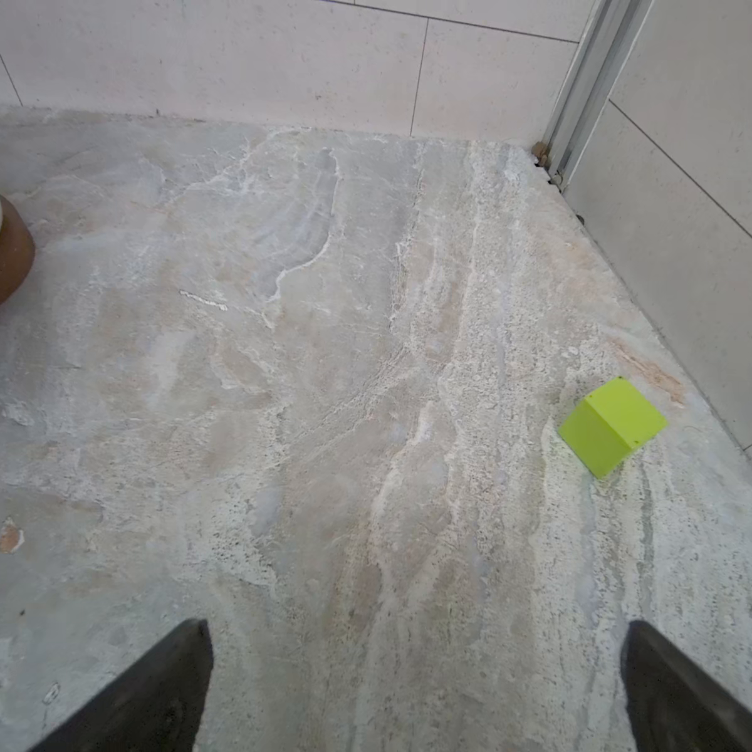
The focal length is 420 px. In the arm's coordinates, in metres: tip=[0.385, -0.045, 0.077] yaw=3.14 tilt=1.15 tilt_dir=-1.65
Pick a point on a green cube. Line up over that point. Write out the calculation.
Green cube: at (612, 421)
Going straight down, the gripper lands at: (371, 689)
Offset right in the image ≈ 0.102 m
Offset up in the image ≈ 0.093 m
Image right, in the arm's axes = (cos(yaw), sin(yaw)) = (cos(3.14), sin(3.14)) = (-1.000, 0.002)
Image up, in the arm's axes = (-sin(yaw), cos(yaw)) = (-0.002, -1.000)
Move = offset right · image right + offset up · image up = 0.102 · (-1.000, 0.002) + 0.093 · (-0.002, -1.000) = (-0.102, -0.093) m
Goal = tip + move = (0.385, -0.045) + (-0.102, -0.093) = (0.283, -0.138) m
Distance to move = √((-0.102)² + (-0.093)²) = 0.138 m
Already lined up (within 0.02 m)? 0.138 ≥ 0.02, so no
